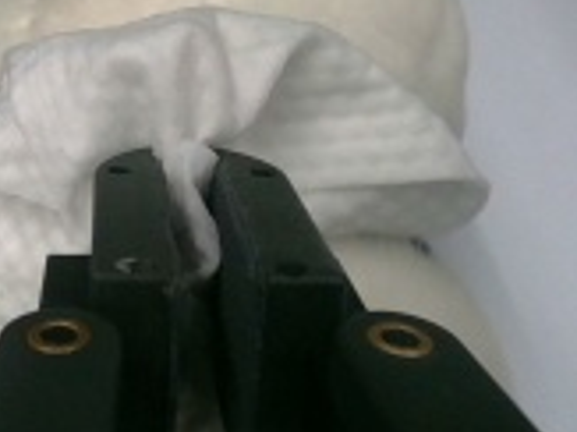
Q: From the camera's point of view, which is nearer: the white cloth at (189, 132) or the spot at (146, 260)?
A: the spot at (146, 260)
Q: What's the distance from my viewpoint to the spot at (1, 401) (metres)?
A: about 0.059 m
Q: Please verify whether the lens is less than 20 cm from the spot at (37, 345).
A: yes
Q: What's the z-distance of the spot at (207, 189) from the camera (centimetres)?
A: about 10.6 cm
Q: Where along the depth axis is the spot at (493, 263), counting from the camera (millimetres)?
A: about 257 mm
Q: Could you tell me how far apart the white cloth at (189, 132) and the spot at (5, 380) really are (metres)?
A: about 0.060 m
